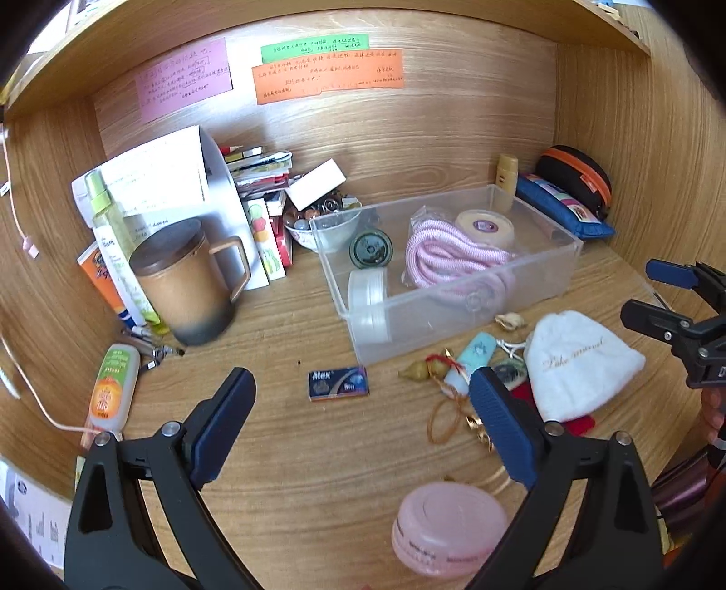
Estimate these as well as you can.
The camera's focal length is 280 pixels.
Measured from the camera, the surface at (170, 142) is 17 cm away.
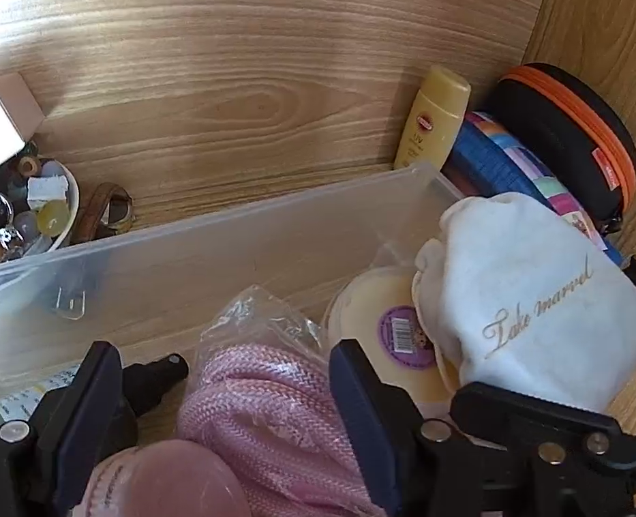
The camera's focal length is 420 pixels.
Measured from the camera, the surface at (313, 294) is 24 cm away.
